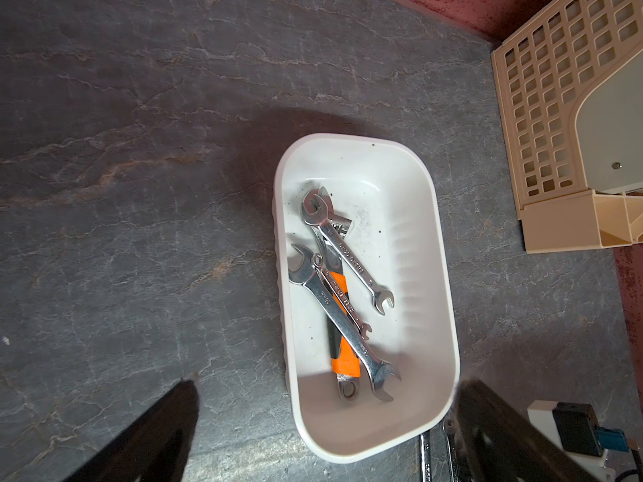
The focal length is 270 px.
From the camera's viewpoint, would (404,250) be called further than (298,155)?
Yes

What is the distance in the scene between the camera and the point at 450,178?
0.375m

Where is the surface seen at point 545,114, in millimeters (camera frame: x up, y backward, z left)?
(168, -375, -319)

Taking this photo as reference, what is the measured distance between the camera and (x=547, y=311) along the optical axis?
417mm

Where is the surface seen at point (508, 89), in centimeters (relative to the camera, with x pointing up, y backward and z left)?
(22.6, -42.2, -29.8)

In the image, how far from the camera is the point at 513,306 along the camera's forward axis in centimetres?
38.9

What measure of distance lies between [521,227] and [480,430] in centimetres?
43.8

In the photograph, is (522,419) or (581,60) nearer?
(522,419)

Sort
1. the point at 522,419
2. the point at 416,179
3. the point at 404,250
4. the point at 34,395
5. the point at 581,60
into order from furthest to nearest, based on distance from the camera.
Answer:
the point at 581,60, the point at 404,250, the point at 416,179, the point at 34,395, the point at 522,419

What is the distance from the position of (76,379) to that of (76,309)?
4.7cm

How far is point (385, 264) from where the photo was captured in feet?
1.030

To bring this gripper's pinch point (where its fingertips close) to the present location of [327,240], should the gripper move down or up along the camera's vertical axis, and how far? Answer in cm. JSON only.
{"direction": "up", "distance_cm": 5.0}

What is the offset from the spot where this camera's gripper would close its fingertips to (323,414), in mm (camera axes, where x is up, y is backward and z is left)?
(-100, -155, 0)

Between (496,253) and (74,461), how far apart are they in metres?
0.491

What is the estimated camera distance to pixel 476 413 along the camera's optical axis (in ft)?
0.270

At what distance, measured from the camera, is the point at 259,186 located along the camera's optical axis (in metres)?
0.272

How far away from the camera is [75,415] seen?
7.83 inches

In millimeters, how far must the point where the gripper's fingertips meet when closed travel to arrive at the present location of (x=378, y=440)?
162

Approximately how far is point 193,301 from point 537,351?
47.3 cm

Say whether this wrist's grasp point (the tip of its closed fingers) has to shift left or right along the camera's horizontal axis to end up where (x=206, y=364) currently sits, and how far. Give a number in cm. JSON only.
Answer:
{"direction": "left", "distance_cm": 10.0}

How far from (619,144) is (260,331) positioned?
467mm

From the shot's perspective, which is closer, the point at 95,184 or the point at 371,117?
the point at 95,184

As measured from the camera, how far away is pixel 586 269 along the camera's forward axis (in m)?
0.472

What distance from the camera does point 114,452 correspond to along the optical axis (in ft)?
0.215

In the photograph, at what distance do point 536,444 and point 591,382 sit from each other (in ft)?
1.860

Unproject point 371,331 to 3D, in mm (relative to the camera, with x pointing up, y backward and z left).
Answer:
(-88, -280, -53)

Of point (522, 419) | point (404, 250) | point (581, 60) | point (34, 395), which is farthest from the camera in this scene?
point (581, 60)
